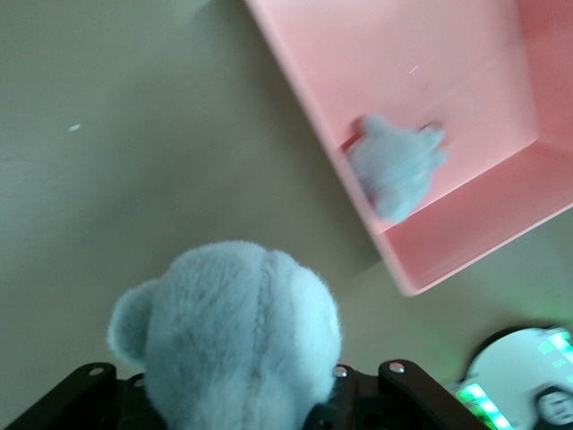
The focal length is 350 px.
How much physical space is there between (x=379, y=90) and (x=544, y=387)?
18.56 inches

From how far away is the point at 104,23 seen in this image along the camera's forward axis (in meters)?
0.275

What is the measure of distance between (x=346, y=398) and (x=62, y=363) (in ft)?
1.470

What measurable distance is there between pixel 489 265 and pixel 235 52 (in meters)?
0.426

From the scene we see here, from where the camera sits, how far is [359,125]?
1.154 ft

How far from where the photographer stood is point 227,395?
0.307ft

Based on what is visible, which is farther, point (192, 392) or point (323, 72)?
point (323, 72)

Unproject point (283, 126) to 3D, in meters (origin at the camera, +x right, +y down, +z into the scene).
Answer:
(-0.005, -0.087, 0.337)

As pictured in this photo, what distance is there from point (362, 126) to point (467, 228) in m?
0.155

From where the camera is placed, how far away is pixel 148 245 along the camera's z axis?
36.9 centimetres

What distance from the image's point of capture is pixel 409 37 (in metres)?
0.323

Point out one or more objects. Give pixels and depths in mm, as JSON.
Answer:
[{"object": "plush toy", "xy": [242, 335], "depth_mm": 105}]

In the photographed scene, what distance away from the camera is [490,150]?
1.297 ft

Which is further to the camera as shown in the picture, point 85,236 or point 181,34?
point 85,236

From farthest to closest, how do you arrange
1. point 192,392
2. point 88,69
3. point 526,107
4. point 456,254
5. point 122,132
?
point 526,107 → point 456,254 → point 122,132 → point 88,69 → point 192,392

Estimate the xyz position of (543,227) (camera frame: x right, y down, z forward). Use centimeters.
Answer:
(34.7, 1.5, 46.6)

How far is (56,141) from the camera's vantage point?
1.009 feet

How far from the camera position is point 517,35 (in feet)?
1.118
